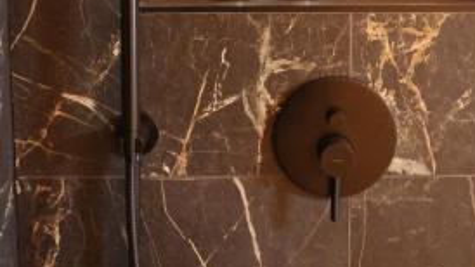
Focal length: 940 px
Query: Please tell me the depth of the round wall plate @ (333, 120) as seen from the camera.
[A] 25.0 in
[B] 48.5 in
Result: [B]
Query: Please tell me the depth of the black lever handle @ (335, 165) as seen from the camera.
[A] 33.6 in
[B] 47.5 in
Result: [B]
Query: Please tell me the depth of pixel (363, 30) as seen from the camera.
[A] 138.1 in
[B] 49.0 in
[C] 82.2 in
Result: [B]
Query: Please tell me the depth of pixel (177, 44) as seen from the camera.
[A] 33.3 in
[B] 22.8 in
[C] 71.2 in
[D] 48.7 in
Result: [D]
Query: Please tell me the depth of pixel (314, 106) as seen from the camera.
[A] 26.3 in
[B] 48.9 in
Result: [B]
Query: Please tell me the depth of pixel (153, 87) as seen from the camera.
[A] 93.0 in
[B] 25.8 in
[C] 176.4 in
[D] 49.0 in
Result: [D]
